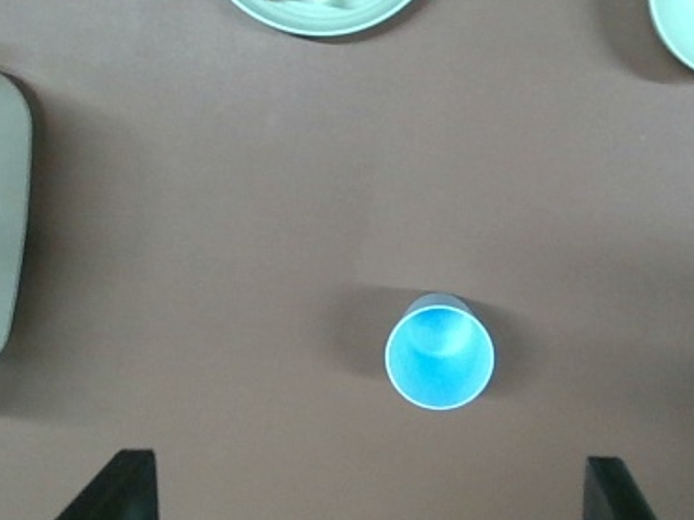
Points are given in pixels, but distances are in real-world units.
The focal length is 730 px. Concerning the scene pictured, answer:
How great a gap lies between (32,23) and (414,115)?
0.313 m

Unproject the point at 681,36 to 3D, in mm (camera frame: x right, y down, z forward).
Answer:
(252, -168, 514)

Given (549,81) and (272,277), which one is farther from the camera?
(272,277)

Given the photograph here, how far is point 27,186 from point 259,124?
190 mm

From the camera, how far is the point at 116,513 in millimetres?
138

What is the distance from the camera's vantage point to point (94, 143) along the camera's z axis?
605mm

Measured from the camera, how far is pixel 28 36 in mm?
595

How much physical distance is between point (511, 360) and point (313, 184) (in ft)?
0.715

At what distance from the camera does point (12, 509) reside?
0.675 m

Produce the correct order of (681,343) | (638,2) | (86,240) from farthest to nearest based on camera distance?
(86,240) > (681,343) > (638,2)

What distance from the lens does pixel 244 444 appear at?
638 millimetres

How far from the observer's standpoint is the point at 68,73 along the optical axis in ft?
1.957

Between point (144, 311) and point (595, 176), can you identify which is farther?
point (144, 311)

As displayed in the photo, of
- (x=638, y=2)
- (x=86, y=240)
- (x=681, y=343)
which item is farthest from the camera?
(x=86, y=240)

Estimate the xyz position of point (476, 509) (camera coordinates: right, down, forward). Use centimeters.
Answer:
(11.2, 21.4, 62.5)

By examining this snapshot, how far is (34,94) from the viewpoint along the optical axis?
0.603 m

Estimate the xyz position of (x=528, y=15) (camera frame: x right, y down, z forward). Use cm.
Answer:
(14.1, -19.0, 54.3)

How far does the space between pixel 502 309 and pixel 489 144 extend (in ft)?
0.443

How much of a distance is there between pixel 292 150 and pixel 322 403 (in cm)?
21.3

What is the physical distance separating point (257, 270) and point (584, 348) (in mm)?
278

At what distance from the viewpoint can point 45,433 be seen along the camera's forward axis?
2.159 feet

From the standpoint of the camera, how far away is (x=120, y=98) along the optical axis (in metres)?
0.595

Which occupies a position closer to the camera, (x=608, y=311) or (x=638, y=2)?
(x=638, y=2)
